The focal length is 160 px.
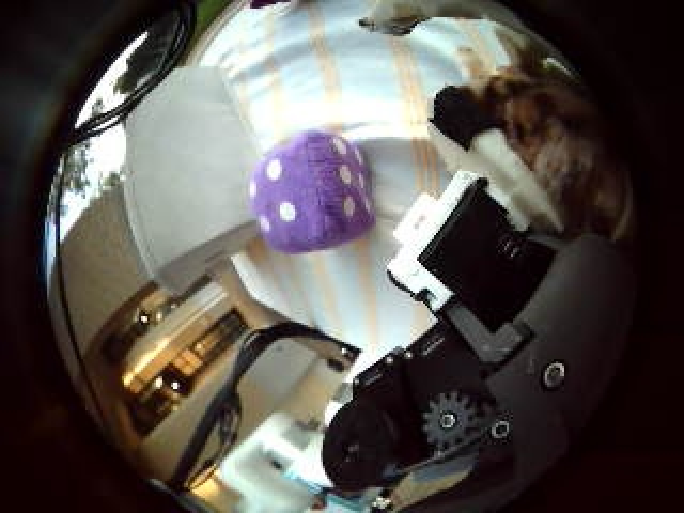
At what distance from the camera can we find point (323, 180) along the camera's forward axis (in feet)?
0.243

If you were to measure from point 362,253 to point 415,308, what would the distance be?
0.084m

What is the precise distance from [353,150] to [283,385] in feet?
12.232

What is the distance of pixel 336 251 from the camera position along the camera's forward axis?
0.181 m

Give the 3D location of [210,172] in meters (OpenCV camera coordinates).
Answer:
(-0.130, -0.080, 0.122)

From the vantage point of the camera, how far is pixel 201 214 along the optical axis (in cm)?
11.5

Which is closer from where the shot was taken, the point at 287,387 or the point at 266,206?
the point at 266,206

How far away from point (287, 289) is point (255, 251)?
0.323 feet

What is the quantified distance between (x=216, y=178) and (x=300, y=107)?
10.6cm

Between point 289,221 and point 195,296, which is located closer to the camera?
point 289,221

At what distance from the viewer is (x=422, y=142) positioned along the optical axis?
0.293 feet

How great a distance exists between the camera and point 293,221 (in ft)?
0.283

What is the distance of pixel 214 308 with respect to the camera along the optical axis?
462.4cm

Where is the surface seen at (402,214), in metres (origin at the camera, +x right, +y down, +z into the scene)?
(0.050, -0.030, 0.123)

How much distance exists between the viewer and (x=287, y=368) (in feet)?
9.137

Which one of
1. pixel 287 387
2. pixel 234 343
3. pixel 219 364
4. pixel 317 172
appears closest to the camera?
pixel 317 172

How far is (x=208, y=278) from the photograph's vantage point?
198.06 inches

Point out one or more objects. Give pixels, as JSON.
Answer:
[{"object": "grey box-like container", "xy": [187, 172]}]
